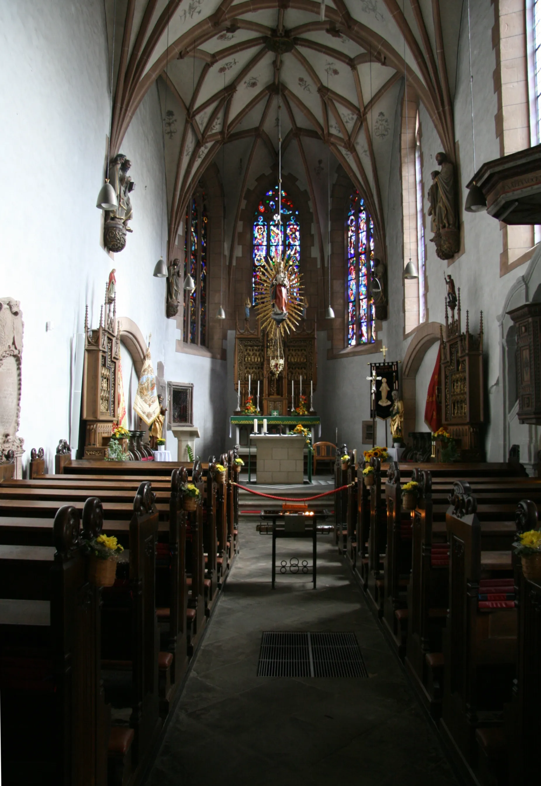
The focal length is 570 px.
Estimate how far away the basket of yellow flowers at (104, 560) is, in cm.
221.1
